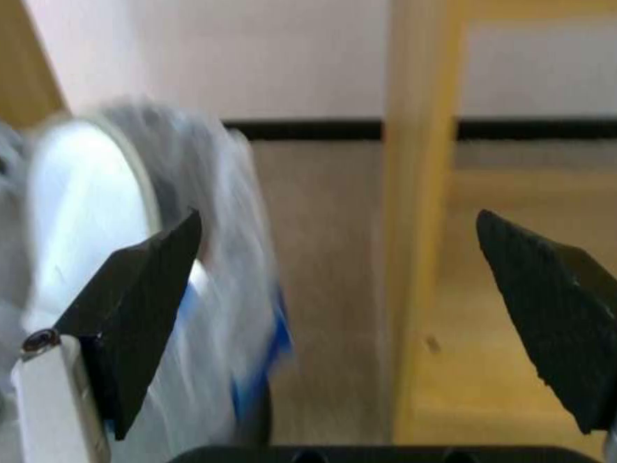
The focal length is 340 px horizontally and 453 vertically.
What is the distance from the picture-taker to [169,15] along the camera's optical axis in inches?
32.76

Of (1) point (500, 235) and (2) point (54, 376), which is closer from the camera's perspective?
(2) point (54, 376)

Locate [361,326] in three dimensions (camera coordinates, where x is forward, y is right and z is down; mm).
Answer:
(574, 89, 121)

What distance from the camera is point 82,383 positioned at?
0.066 meters

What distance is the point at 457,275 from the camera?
1.583ft

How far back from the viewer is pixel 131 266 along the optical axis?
0.087 metres

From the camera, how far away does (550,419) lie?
35.2cm

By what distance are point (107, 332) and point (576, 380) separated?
0.106 meters

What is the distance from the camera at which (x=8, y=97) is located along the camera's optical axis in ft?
1.972

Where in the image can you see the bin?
(208,183)

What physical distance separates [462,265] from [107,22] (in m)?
0.934

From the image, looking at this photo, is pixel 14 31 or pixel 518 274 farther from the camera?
pixel 14 31

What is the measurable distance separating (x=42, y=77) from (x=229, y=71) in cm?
39.3

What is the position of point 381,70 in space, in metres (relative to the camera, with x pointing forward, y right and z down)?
(0.827, 0.178, -0.298)

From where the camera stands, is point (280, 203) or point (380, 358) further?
point (280, 203)

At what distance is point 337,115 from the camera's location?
2.943ft

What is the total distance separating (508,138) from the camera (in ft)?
2.757

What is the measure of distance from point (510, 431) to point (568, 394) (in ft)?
1.109
